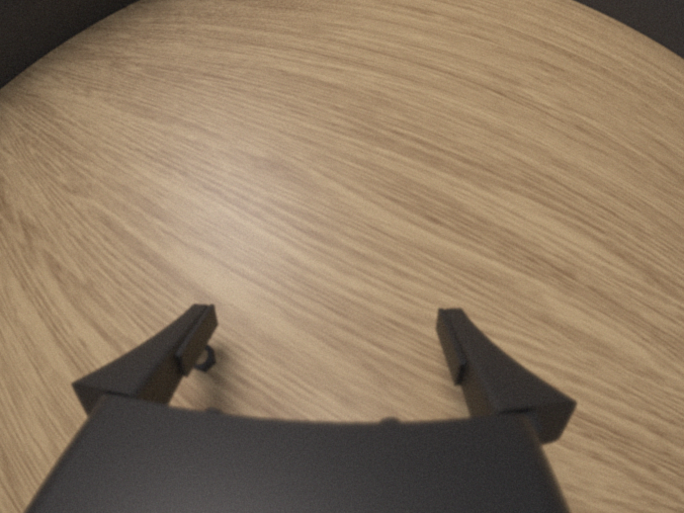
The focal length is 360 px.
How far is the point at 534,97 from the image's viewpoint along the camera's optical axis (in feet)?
0.723

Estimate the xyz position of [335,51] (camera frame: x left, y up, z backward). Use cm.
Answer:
(0.5, 15.9, -24.9)

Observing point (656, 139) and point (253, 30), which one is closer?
point (656, 139)

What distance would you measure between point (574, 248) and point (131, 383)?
0.182 m

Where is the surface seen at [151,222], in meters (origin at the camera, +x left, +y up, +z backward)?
(0.092, 0.016, -0.156)

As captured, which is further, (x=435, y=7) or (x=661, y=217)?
(x=435, y=7)

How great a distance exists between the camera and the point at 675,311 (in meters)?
0.125

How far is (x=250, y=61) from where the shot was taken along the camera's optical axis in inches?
9.56

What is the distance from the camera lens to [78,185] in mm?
174

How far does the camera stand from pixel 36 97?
256 millimetres

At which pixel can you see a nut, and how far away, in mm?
[208, 362], 116 mm

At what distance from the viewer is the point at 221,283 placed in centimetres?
13.9

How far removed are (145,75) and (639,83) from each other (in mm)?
495

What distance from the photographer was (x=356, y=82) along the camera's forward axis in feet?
0.723

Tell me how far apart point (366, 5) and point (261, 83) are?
0.647 feet

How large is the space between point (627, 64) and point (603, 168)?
0.911ft

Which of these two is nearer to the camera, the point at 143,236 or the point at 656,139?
the point at 143,236

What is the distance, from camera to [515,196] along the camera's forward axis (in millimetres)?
164
